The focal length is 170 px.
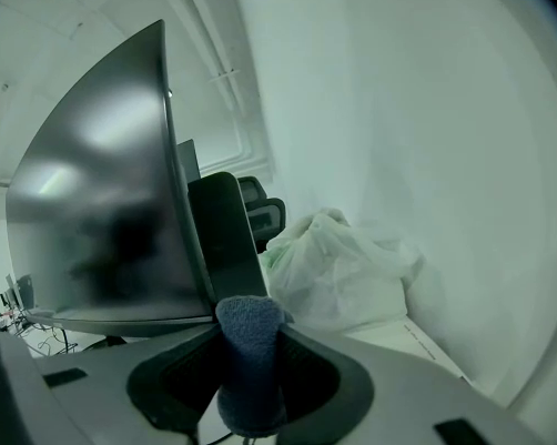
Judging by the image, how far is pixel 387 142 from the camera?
22.0 centimetres

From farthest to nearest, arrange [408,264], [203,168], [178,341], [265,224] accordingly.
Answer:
[203,168]
[265,224]
[408,264]
[178,341]

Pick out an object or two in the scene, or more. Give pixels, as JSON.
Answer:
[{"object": "monitor", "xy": [104, 226]}, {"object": "dark blue cloth", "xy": [245, 366]}]

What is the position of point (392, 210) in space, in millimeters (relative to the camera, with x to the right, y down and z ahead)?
(182, -22, 249)

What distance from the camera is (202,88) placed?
221.8cm

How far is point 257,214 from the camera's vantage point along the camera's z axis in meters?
1.00

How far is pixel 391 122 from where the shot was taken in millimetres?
199

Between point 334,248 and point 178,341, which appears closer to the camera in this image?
point 178,341

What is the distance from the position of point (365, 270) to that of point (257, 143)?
3171 millimetres

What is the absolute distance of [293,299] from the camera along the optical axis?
263 millimetres

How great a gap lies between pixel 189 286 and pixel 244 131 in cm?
319.8

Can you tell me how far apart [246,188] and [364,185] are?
72.7 centimetres

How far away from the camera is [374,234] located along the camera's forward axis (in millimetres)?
262

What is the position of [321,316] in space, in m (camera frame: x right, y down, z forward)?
(0.071, 0.147, 0.240)

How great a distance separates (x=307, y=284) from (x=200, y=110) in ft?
11.53

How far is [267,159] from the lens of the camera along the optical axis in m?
3.06

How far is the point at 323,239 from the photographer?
262 mm

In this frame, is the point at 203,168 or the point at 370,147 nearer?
the point at 370,147
